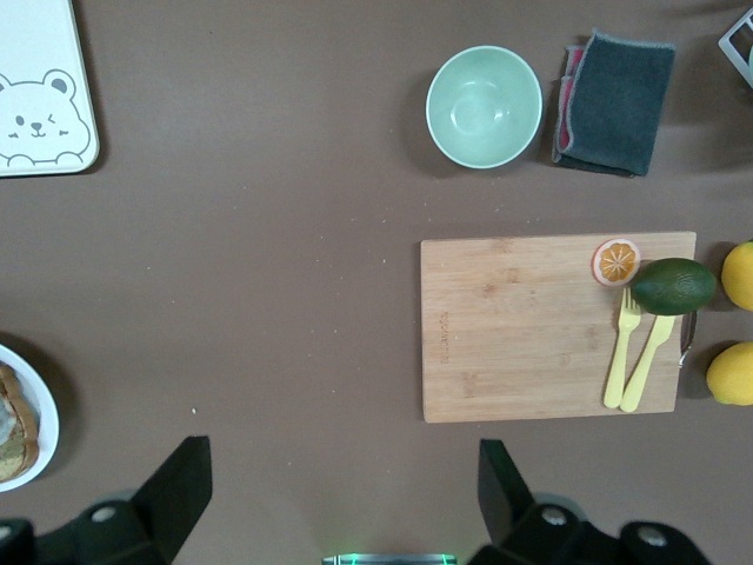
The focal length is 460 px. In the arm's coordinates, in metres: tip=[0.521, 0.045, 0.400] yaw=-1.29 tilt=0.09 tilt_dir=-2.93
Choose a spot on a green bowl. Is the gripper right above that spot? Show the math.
Green bowl: pixel (485, 93)
Spot straight below the gripper: (369, 265)
Offset right in the picture ≈ 0.132 m
Offset up in the picture ≈ 0.194 m
Picture right, in the arm's axes = (cos(yaw), sin(yaw)) = (cos(-1.29), sin(-1.29)) = (0.277, -0.961)
Picture up, in the arm's axes = (-sin(yaw), cos(yaw)) = (0.961, 0.277)
Move = offset right * picture right + offset up * picture up = 0.132 * (0.277, -0.961) + 0.194 * (0.961, 0.277) = (0.223, -0.073) m
Goal = tip + move = (0.521, 0.045) + (0.223, -0.073) = (0.744, -0.028) m
Distance to move = sqrt(0.223^2 + (-0.073)^2) = 0.235 m
Lined up (within 0.02 m)? 0.235 >= 0.02, so no
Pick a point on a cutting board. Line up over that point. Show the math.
Cutting board: pixel (519, 320)
Spot straight below the gripper: (369, 265)
Offset right in the picture ≈ 0.185 m
Offset up in the picture ≈ -0.069 m
Picture right, in the arm's axes = (cos(yaw), sin(yaw)) = (cos(-1.29), sin(-1.29)) = (0.277, -0.961)
Picture up, in the arm's axes = (-sin(yaw), cos(yaw)) = (0.961, 0.277)
Move = offset right * picture right + offset up * picture up = 0.185 * (0.277, -0.961) + (-0.069) * (0.961, 0.277) = (-0.015, -0.197) m
Goal = tip + move = (0.521, 0.045) + (-0.015, -0.197) = (0.506, -0.152) m
Distance to move = sqrt((-0.015)^2 + (-0.197)^2) = 0.198 m
Lined up already (within 0.02 m)? 0.198 >= 0.02, so no
